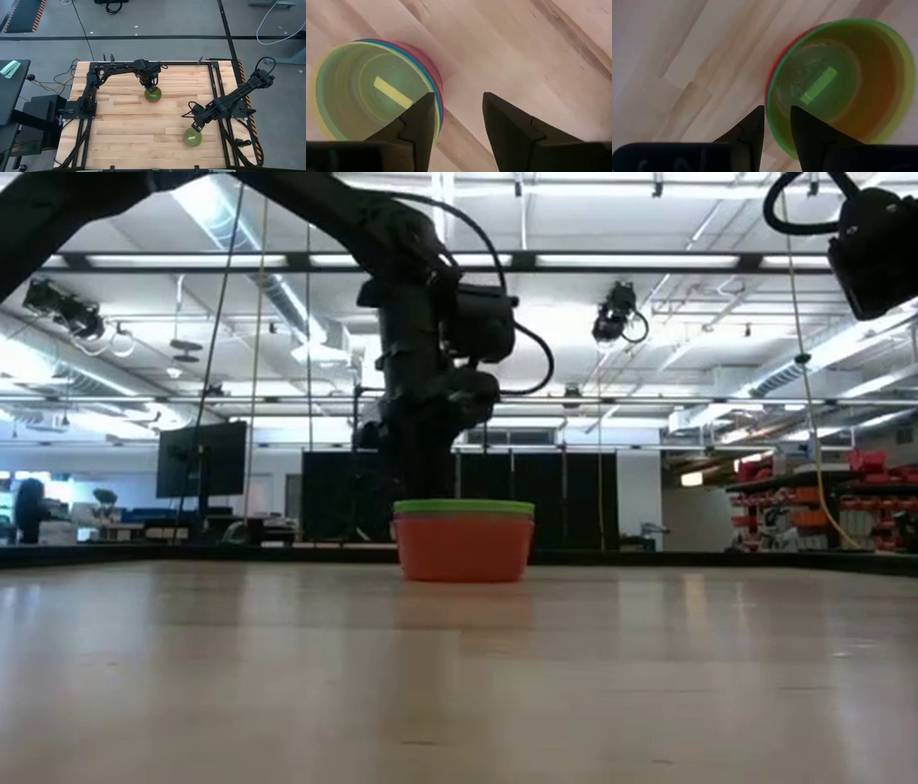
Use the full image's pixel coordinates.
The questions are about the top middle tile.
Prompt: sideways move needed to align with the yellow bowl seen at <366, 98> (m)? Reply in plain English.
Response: 0.092 m to the left to line up with the yellow bowl seen at <366, 98>.

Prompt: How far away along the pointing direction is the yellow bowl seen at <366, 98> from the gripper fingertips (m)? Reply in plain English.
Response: About 0.086 m, forward only.

